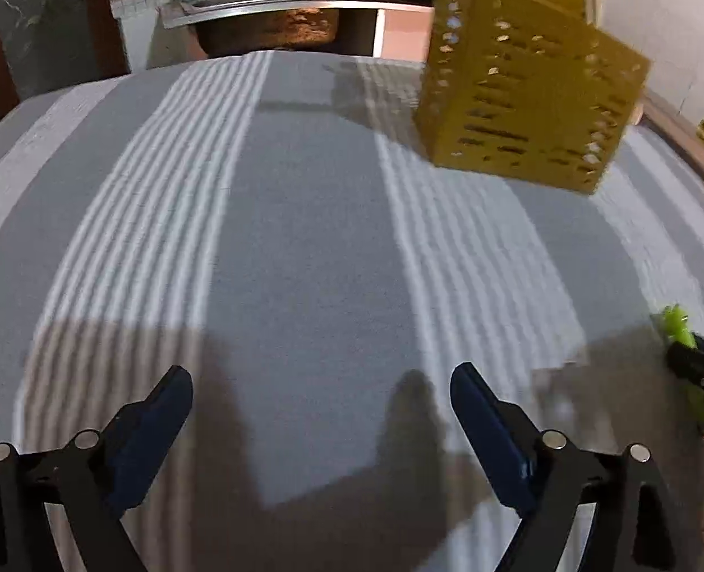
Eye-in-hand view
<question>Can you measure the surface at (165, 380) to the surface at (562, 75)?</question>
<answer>25.7 cm</answer>
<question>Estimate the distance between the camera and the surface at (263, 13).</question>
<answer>70.8 cm</answer>
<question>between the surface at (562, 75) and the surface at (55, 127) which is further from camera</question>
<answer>The surface at (55, 127)</answer>
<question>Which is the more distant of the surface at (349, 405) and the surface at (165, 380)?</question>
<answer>The surface at (349, 405)</answer>
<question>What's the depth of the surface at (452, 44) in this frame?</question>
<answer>16.3 cm</answer>
